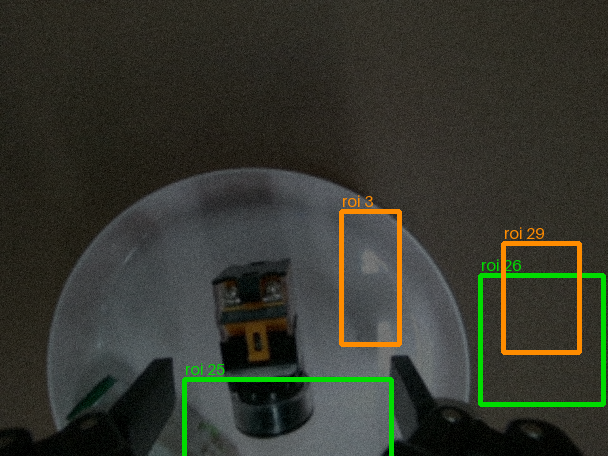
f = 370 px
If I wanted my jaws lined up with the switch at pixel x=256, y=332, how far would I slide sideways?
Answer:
0.8 cm left
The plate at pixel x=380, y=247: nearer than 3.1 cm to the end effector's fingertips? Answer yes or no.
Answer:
No
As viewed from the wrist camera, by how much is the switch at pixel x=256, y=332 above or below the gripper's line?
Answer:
2.3 cm up
